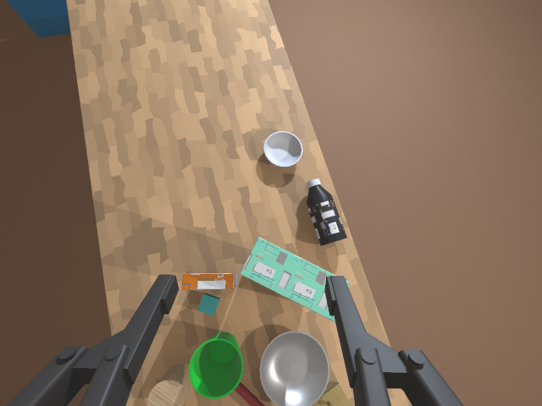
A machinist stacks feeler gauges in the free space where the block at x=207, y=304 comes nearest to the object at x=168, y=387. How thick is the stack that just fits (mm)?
101 millimeters.

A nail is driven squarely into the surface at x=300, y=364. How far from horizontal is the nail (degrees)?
90 deg.

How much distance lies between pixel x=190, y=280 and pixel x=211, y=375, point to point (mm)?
179 millimeters.

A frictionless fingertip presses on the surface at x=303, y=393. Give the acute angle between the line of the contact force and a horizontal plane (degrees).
48 deg.

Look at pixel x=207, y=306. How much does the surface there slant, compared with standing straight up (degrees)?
90 deg.

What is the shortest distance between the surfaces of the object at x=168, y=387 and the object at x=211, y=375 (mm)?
29 millimeters.

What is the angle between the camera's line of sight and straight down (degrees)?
16 deg.

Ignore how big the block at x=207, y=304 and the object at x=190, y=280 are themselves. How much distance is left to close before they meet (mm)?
14 millimeters.

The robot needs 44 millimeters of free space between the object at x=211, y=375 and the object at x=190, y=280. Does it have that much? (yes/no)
Yes.

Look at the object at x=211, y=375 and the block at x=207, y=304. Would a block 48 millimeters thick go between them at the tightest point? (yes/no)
No.

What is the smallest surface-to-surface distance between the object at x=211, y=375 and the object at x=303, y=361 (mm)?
41 millimeters.

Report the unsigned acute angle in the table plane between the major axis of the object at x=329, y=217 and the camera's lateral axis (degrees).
73 deg.

